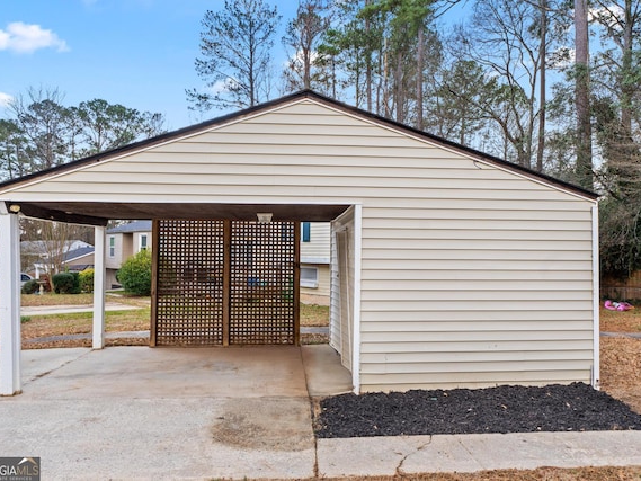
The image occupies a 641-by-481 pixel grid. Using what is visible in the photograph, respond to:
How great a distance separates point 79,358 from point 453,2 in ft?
49.9

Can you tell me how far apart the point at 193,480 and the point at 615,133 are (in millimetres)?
13057

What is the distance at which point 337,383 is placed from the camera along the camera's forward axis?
16.9 ft

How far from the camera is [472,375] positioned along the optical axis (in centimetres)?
476

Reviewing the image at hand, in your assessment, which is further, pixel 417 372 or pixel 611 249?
pixel 611 249

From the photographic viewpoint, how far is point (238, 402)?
14.7ft

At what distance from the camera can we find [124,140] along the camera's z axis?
25.3 meters

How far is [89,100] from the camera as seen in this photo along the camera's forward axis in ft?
85.3

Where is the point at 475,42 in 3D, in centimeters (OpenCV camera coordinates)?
(588, -750, 1637)

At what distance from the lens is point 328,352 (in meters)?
6.93

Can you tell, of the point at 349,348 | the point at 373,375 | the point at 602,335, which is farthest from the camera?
the point at 602,335

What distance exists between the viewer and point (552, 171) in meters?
13.5

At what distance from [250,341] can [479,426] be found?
174 inches

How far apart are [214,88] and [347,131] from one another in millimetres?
13446

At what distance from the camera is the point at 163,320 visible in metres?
7.39

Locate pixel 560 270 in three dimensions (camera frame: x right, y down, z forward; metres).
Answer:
(2.72, 0.35, 4.89)

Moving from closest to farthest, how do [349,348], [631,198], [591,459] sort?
1. [591,459]
2. [349,348]
3. [631,198]

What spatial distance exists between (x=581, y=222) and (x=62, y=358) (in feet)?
23.6

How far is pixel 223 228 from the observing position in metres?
7.40

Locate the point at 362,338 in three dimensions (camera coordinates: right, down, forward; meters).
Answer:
(0.45, 1.05, 4.68)

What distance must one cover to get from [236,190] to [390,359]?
2.46 metres

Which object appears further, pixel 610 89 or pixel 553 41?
pixel 553 41

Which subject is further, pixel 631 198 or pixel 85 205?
pixel 631 198
